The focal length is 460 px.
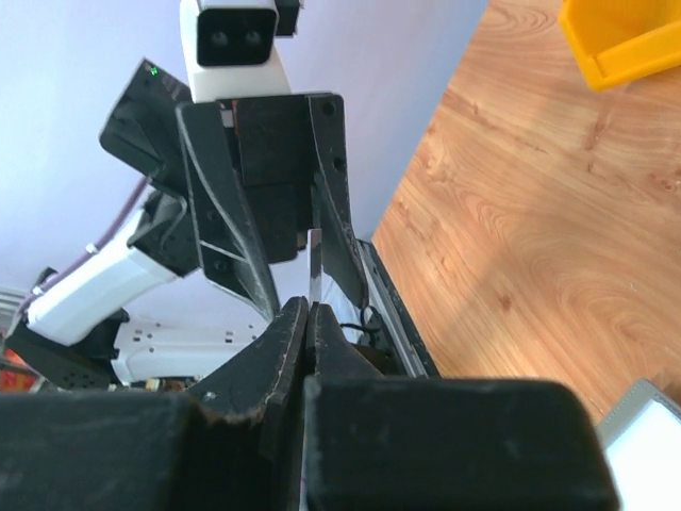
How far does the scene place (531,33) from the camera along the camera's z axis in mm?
522

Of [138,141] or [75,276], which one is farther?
[75,276]

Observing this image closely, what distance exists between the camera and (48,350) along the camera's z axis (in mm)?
456

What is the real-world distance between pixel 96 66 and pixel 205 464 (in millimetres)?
743

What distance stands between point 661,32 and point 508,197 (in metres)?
0.199

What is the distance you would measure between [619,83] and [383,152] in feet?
1.427

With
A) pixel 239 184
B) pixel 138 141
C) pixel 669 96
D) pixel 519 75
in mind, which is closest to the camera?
pixel 239 184

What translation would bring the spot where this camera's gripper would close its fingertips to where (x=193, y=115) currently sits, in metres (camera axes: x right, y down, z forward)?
(-0.065, -0.088, 0.080)

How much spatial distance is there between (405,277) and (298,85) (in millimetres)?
334

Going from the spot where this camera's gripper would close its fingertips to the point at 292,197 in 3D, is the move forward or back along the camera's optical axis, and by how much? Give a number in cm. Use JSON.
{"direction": "forward", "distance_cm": 11.9}

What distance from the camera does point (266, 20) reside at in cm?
23.5

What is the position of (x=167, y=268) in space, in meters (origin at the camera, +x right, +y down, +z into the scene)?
(-0.152, 0.012, 0.396)

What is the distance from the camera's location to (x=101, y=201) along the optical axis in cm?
73.2

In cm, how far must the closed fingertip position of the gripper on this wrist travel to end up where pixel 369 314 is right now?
55.6

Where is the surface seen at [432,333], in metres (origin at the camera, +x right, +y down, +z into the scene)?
(0.108, 0.092, 0.541)

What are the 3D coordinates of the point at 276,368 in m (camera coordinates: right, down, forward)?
(-0.013, 0.022, 0.089)

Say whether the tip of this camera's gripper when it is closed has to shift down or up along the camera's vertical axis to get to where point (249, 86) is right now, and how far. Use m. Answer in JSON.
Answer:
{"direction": "up", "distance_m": 0.112}

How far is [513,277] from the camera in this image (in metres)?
0.443

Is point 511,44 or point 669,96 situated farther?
point 511,44

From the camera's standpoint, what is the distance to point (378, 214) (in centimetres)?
82.5

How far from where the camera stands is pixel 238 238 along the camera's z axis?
0.222 meters

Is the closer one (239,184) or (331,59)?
(239,184)

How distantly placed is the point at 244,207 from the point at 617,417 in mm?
265

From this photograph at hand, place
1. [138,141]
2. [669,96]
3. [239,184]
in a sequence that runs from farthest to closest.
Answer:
[669,96]
[138,141]
[239,184]

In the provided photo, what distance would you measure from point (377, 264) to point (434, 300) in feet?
0.644

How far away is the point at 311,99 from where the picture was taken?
25.3 centimetres

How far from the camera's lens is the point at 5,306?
0.770 metres
